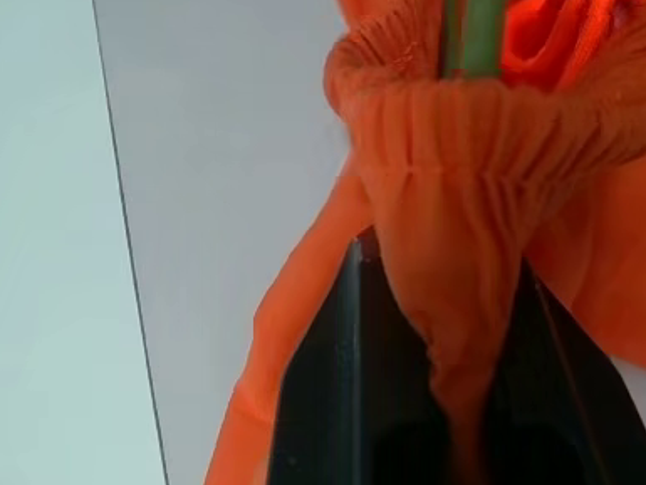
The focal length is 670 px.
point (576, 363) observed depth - 0.063 meters.
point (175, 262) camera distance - 0.319 meters.
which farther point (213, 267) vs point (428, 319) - Point (213, 267).
